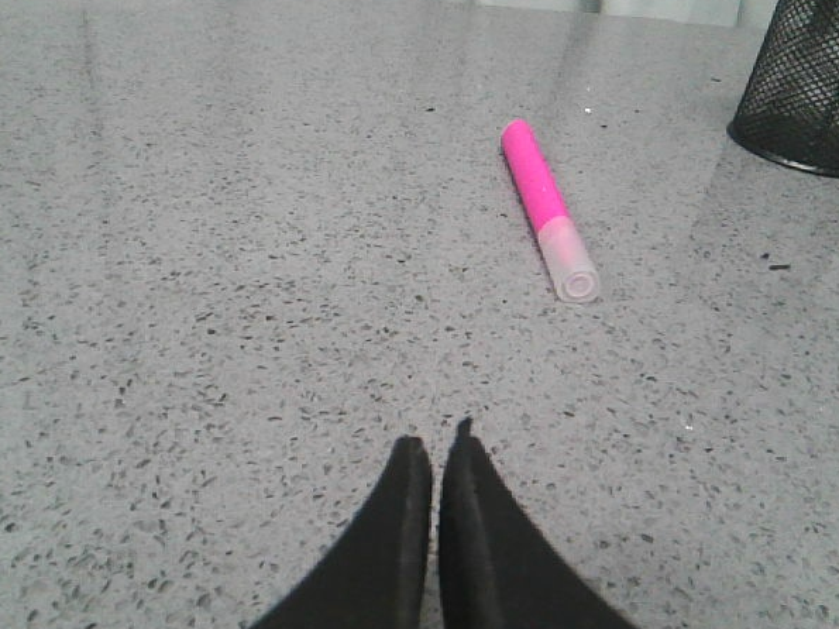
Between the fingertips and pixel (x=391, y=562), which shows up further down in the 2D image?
pixel (x=391, y=562)
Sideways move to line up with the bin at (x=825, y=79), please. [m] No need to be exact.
right: 0.19 metres
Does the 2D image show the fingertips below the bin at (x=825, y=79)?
yes
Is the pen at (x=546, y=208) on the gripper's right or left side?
right
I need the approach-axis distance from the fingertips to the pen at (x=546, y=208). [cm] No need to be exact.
roughly 17 centimetres
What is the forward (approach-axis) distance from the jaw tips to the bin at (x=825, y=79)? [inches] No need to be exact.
roughly 10 inches
